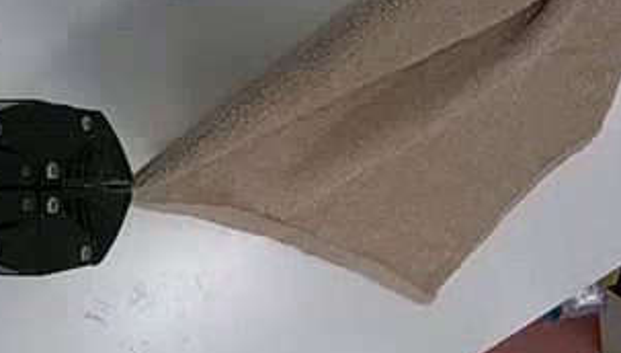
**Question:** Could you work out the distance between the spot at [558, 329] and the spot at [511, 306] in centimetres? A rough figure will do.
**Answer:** 218 cm.

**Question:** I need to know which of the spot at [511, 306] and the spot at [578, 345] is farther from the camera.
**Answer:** The spot at [578, 345].

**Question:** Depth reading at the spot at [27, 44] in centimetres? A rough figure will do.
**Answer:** 21 cm.

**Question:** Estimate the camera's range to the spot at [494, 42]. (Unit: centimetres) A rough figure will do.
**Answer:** 30 cm.

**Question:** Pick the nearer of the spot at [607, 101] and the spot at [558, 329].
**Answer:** The spot at [607, 101].

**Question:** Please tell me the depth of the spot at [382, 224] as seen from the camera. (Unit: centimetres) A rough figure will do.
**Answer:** 34 cm.

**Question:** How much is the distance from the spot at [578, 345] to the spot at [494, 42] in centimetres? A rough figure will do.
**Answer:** 270 cm.

